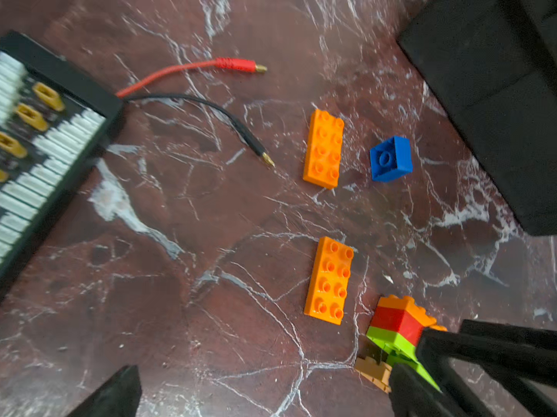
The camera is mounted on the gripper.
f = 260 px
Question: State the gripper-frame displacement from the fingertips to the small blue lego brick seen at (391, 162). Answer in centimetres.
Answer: 12.5 right, 3.0 up, 18.8 forward

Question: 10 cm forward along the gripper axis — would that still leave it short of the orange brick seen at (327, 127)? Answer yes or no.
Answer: Yes

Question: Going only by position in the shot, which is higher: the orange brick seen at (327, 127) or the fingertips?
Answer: The orange brick seen at (327, 127)

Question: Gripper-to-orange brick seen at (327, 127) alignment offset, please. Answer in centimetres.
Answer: 6.0 right, 5.9 up

